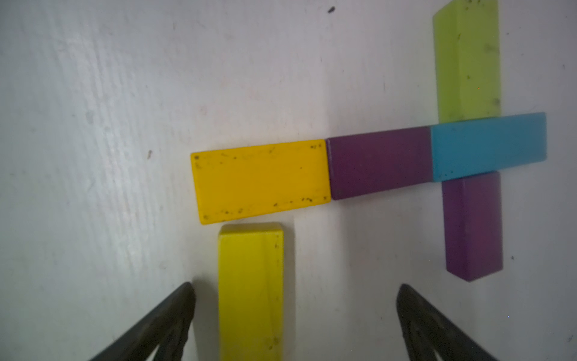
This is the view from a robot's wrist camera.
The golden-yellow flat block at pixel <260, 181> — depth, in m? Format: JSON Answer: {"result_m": 0.088}
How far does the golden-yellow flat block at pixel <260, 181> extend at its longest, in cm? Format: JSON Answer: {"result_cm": 5.8}
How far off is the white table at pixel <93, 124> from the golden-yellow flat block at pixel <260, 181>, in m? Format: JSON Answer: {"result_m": 0.071}
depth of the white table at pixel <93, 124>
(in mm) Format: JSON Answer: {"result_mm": 83}
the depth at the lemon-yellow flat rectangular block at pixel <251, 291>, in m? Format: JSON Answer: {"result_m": 0.090}
